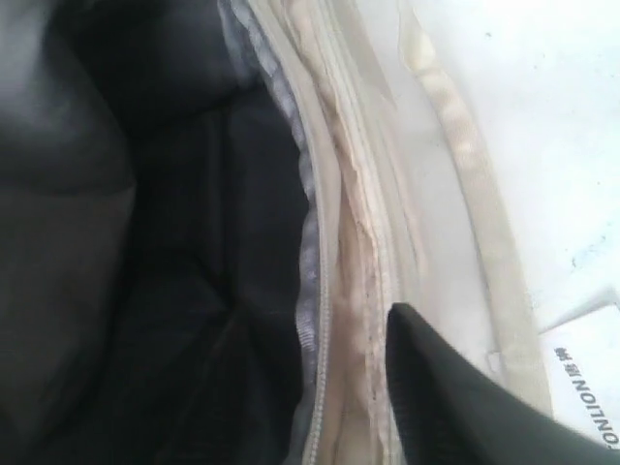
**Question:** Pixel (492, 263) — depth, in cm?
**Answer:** 26.6 centimeters

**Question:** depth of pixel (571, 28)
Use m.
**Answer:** 0.290 meters

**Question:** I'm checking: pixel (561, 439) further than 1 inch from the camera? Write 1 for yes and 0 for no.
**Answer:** 1

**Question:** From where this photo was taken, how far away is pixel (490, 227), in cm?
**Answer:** 27.3 centimeters

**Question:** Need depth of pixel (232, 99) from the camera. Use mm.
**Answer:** 345 millimeters

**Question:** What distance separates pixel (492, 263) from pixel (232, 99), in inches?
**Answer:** 8.2 inches

